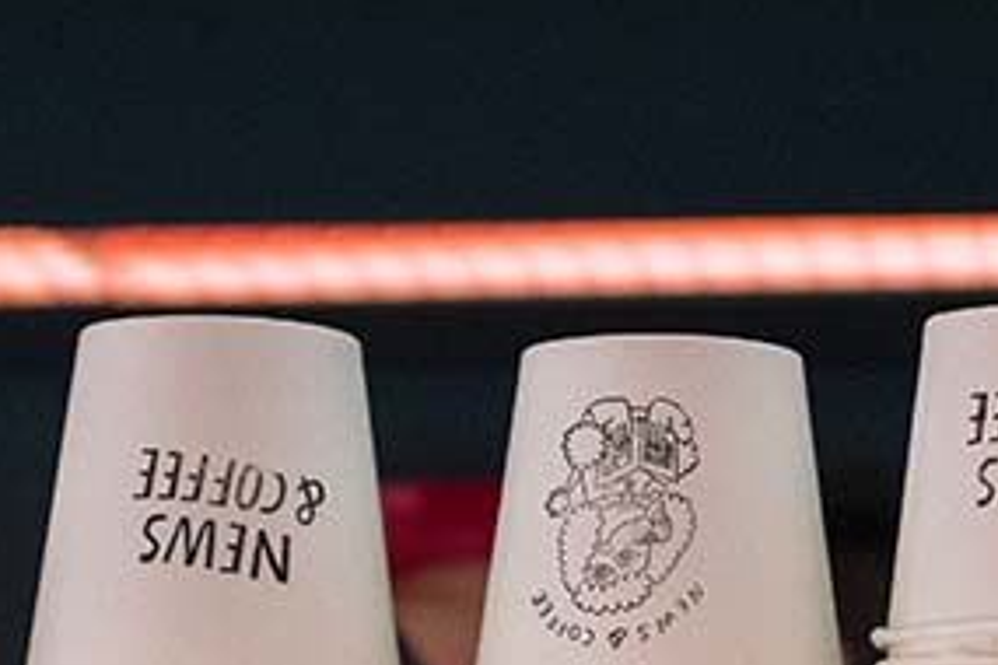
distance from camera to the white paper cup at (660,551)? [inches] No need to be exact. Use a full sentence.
In camera coordinates, the white paper cup at (660,551) has a depth of 51 in.
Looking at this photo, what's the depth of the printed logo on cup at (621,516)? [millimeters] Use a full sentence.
The camera sees the printed logo on cup at (621,516) at a depth of 1305 mm.
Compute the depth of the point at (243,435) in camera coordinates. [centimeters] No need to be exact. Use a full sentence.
The point at (243,435) lies at roughly 132 cm from the camera.
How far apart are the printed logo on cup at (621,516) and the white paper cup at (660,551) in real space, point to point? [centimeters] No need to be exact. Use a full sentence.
Between the printed logo on cup at (621,516) and the white paper cup at (660,551), the distance is 1 cm.
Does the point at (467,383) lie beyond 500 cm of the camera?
nope
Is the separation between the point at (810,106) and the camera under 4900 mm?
yep
